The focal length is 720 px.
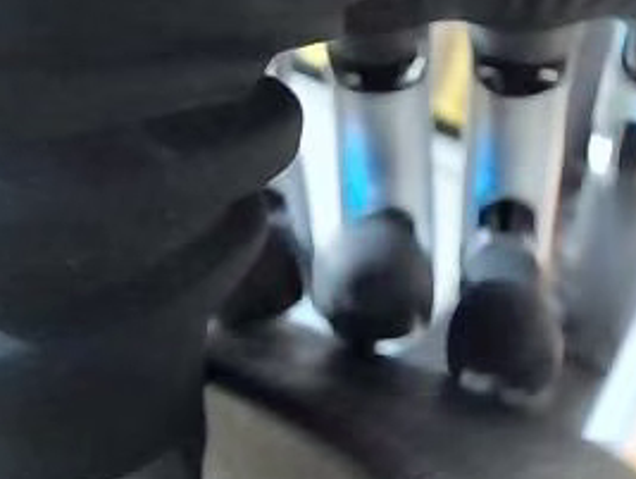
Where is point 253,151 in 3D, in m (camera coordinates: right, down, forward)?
(-0.005, -0.008, 0.068)

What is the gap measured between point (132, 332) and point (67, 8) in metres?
0.03

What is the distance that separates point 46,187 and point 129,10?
1.5cm

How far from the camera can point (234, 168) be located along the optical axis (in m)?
0.07

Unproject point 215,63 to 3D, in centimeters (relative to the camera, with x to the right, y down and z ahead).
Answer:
(-0.7, -1.3, 5.7)

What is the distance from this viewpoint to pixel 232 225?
7.6 cm

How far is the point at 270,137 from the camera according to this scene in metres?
0.07

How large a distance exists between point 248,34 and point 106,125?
12 millimetres

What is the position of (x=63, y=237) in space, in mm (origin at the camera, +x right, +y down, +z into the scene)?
(-19, 0, 59)

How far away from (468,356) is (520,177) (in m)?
0.04

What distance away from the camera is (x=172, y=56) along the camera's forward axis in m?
0.05

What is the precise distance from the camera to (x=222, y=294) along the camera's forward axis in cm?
7.8

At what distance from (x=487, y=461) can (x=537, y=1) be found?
55 mm

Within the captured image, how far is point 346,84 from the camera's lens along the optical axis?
0.13m

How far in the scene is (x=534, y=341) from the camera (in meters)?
0.12

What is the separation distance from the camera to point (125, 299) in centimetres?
6.9

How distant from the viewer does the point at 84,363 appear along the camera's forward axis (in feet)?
0.23
